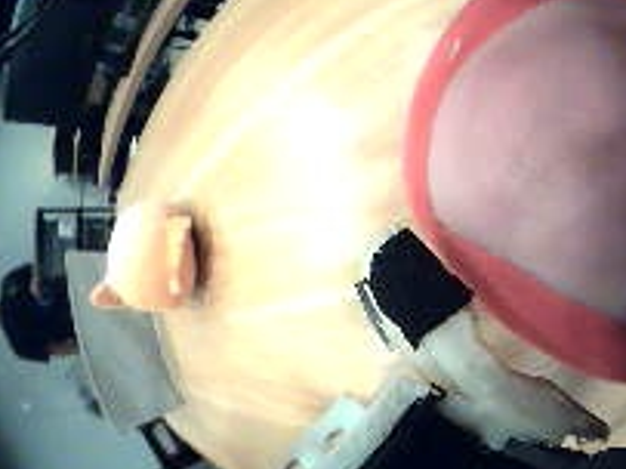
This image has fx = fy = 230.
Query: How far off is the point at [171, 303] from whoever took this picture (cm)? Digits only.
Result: 21.5
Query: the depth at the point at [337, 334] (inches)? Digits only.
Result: 5.7
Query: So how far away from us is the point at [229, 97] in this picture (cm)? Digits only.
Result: 21.4
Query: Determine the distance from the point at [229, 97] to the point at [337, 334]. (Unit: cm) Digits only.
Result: 24.2
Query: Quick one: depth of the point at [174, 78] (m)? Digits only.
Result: 0.340
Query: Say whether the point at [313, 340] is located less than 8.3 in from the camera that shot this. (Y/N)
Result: Y
